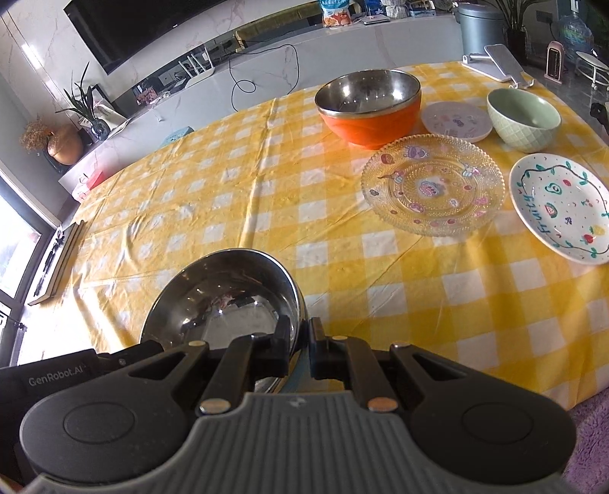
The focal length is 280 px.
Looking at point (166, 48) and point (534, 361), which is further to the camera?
point (166, 48)

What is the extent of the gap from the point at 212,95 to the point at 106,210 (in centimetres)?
114.5

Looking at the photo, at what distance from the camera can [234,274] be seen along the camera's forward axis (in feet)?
0.606

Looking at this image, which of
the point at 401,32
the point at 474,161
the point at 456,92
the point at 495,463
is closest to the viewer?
the point at 495,463

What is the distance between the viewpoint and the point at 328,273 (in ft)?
0.807

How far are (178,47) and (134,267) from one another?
5.413ft

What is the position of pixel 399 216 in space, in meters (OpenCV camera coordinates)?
(0.089, -0.036, 0.242)

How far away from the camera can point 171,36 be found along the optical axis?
1.194 m

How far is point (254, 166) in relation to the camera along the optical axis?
0.379 metres

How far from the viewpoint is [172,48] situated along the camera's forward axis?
1.268 metres

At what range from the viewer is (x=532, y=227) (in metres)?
0.183

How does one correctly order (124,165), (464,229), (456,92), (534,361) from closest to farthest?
1. (534,361)
2. (464,229)
3. (456,92)
4. (124,165)

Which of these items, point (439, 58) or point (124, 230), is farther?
point (439, 58)

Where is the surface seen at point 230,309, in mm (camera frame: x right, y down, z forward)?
(-46, 35, 183)

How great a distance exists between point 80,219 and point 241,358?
0.740m

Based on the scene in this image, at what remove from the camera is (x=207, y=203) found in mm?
369

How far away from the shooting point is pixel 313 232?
0.277 meters

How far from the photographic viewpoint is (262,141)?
0.412 meters

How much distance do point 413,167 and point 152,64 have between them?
1.874 metres

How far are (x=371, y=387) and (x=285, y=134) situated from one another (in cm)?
40.2

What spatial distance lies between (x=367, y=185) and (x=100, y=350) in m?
0.378

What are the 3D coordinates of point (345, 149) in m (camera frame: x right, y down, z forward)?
(0.056, -0.132, 0.334)

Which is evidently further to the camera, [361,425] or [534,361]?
[534,361]
